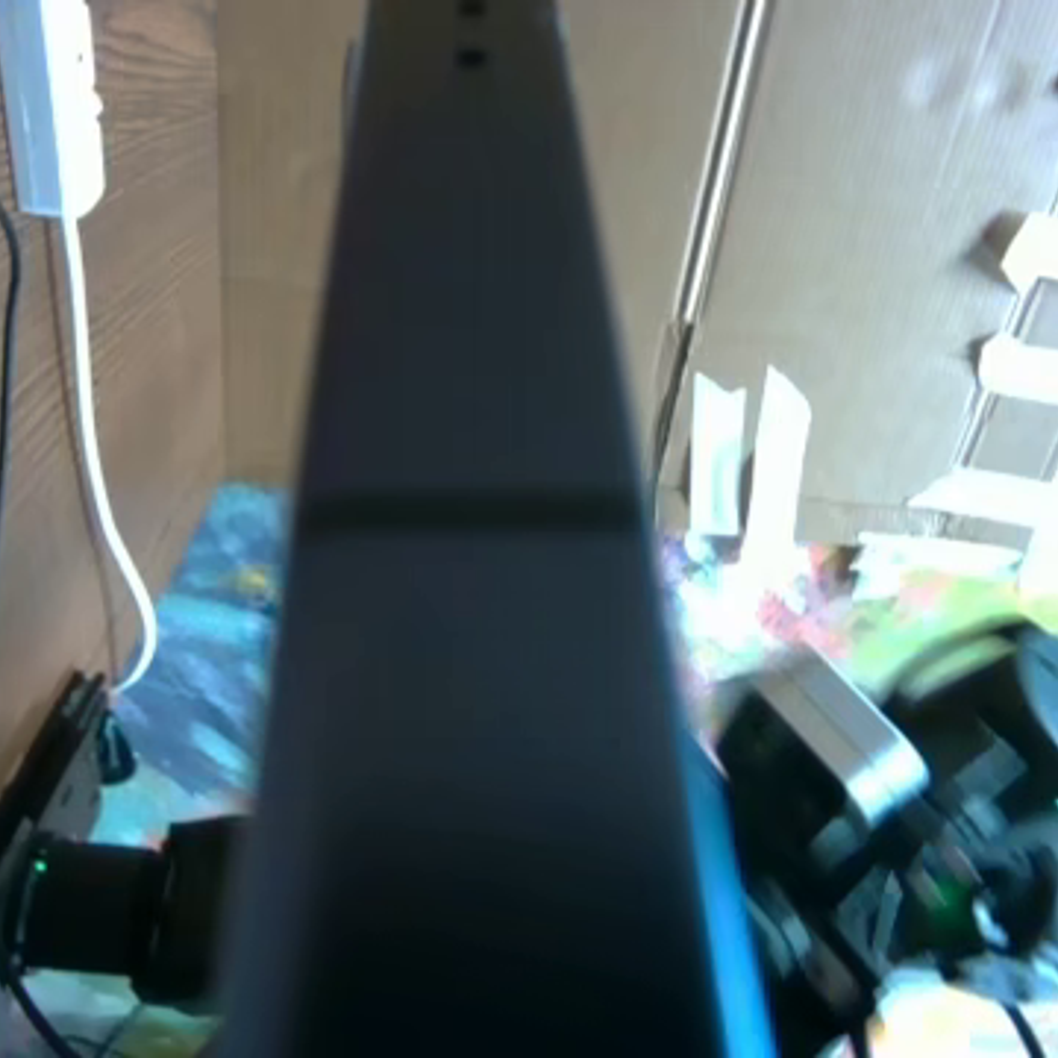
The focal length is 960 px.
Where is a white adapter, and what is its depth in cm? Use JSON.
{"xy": [72, 116], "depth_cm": 45.0}
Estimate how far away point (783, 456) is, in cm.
96.3
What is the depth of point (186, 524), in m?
0.83
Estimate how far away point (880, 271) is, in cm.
87.6
